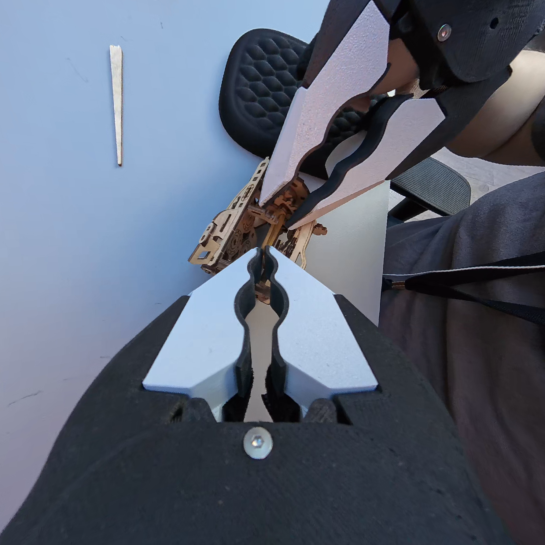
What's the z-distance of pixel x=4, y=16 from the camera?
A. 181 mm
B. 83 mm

A

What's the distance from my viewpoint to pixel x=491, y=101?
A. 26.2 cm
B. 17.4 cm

A

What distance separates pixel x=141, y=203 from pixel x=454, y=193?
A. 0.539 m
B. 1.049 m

A

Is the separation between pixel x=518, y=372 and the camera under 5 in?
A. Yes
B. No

B

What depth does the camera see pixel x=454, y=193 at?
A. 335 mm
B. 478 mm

B

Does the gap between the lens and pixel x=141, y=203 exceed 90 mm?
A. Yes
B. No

A

